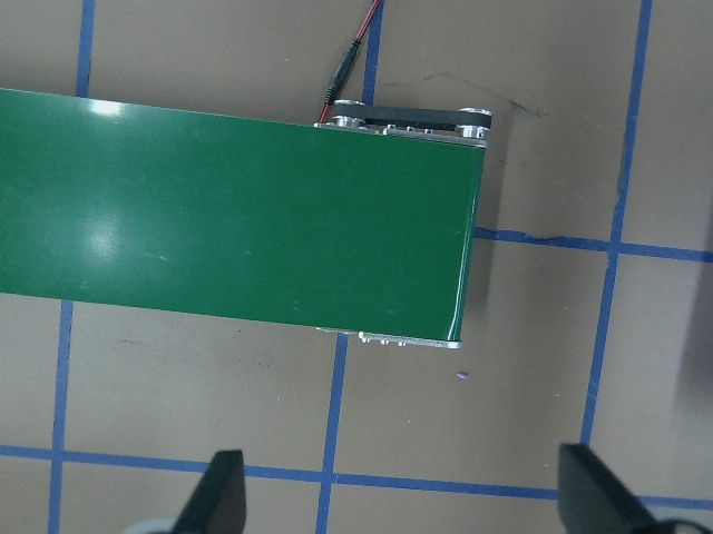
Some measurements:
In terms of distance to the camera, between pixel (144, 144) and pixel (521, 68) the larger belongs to pixel (521, 68).
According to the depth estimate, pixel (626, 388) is 49 cm from the camera.
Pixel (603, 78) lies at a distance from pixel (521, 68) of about 7 cm.
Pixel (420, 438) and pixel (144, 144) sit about 35 cm from each other.
